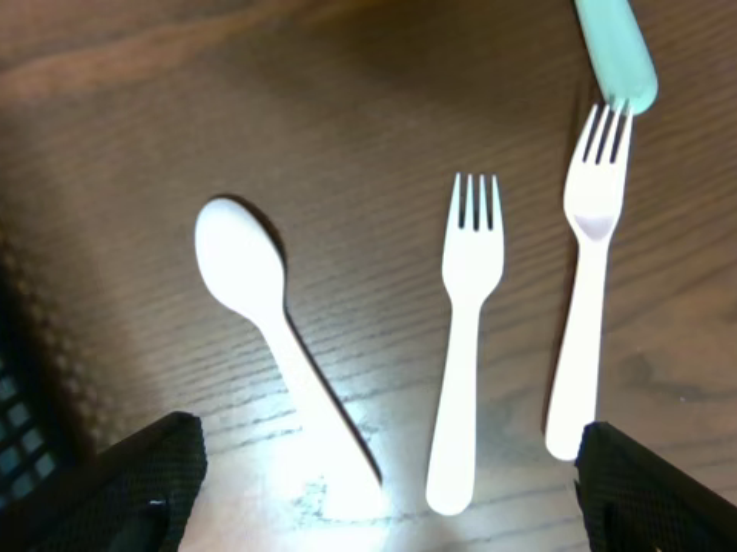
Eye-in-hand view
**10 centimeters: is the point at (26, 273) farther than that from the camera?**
yes

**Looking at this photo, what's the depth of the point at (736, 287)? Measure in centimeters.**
Estimated at 21.9 centimeters.

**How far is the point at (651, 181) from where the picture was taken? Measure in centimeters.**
Roughly 21.1 centimeters from the viewpoint.

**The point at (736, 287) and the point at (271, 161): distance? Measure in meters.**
Somewhere around 0.215 meters.

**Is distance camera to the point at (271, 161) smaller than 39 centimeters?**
yes

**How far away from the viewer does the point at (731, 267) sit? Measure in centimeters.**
The depth is 21.7 centimeters.

